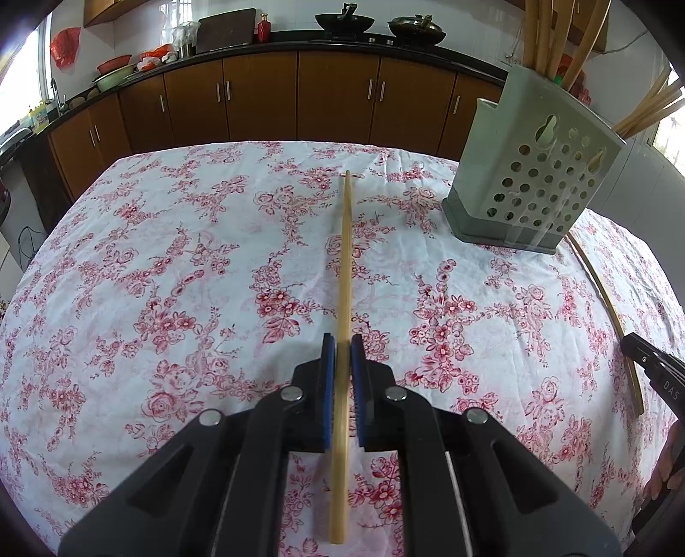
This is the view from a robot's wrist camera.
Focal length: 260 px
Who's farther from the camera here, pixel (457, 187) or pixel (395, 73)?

Pixel (395, 73), it's more distant.

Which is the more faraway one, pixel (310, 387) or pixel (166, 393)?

Probably pixel (166, 393).

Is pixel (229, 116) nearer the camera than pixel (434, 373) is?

No

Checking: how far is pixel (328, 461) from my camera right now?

The camera is 9.4 centimetres from pixel (328, 461).

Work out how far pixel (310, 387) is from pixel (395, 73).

Around 132.1 centimetres, point to point.

